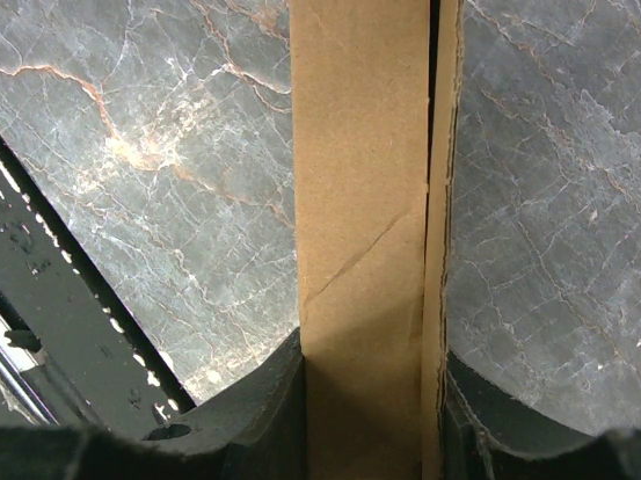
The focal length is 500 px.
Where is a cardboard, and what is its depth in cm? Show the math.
Pixel: (357, 40)
Opposite edges: (299, 278), (423, 278)
Size in the image = 423 − 299 = 124 px
Actual size ≈ 2.8 cm
Depth = focal length × actual size / size in the image = 500 × 2.8 / 124 = 11.3 cm
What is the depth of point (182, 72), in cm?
22.9
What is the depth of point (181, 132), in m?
0.235
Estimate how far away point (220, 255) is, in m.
0.247
